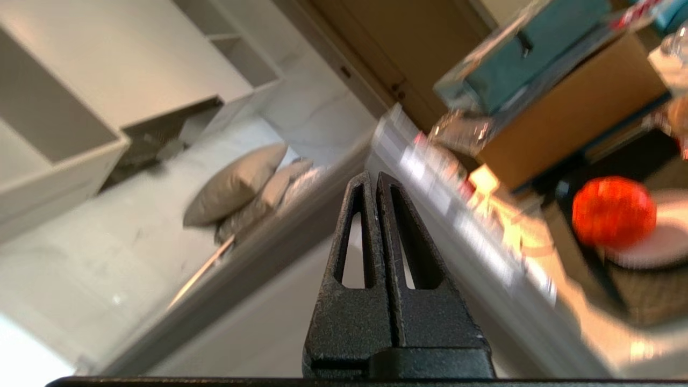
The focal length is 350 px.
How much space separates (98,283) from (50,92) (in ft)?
2.321

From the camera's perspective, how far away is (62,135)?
51.23 inches

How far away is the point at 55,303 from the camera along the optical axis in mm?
1131

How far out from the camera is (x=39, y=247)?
1.186 m

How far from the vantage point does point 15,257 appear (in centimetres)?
112.4

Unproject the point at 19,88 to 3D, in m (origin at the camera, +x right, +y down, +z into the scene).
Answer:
(-1.186, -0.382, 1.248)

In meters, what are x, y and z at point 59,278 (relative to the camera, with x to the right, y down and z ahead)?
(-0.983, 0.289, 1.177)

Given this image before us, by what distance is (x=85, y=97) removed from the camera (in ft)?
4.041

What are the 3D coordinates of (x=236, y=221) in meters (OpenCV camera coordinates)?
(-0.543, 0.134, 1.713)

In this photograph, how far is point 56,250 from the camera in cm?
121.7

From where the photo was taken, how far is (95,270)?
127.3 centimetres

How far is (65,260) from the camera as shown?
122.0 centimetres

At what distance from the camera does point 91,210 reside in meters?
1.375
